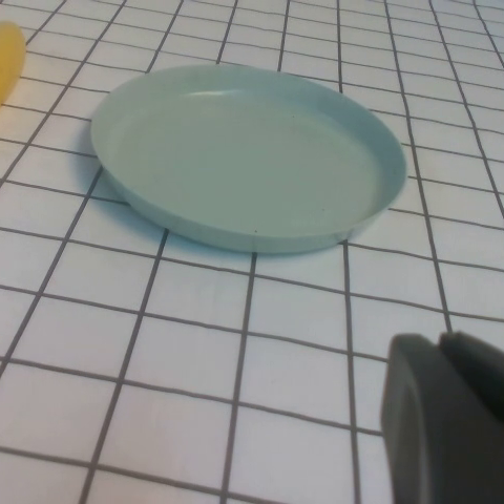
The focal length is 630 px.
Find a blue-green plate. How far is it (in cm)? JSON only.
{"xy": [246, 147], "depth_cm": 41.7}
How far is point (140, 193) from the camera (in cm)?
34.2
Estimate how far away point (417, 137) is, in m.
0.456
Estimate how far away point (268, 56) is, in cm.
53.2
